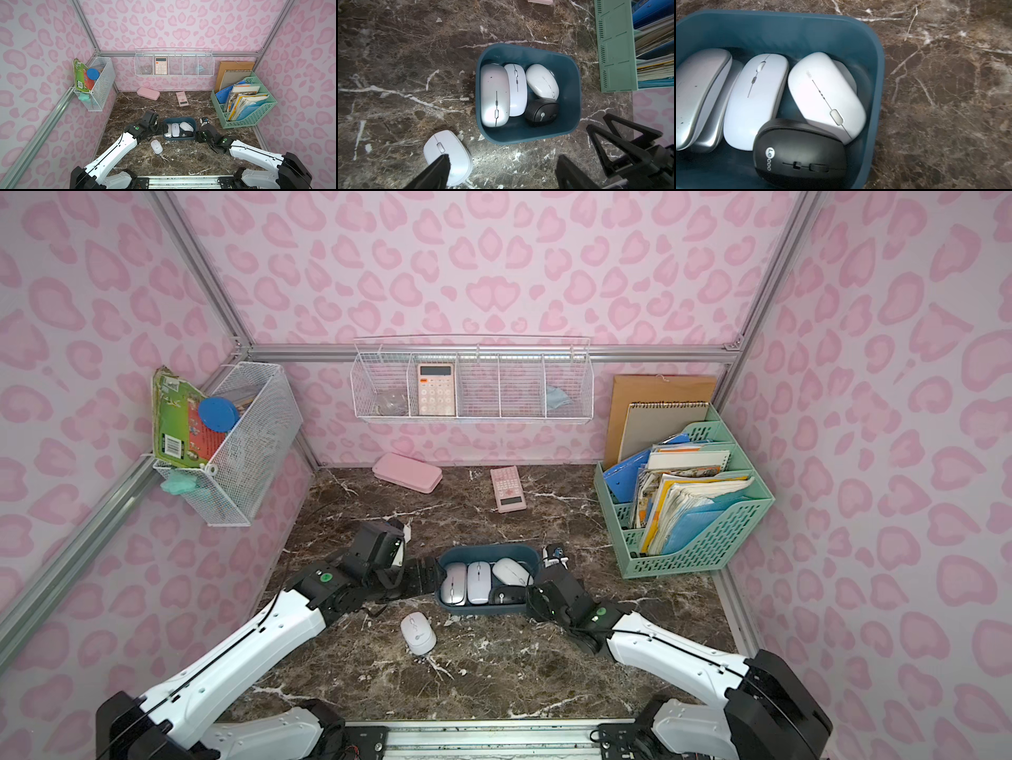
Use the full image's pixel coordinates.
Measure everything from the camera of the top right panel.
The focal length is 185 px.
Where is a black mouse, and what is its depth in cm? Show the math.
Pixel: (801, 159)
Opposite edges: (753, 145), (846, 169)
Apparent size = sqrt((846 - 753)**2 + (169 - 145)**2) = 96 px
Physical size ~ 8.8 cm
Depth = focal length * physical size / apparent size = 185 * 8.8 / 96 = 17.0 cm
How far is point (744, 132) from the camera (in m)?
0.200
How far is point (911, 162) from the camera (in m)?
0.189
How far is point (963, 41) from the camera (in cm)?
22.4
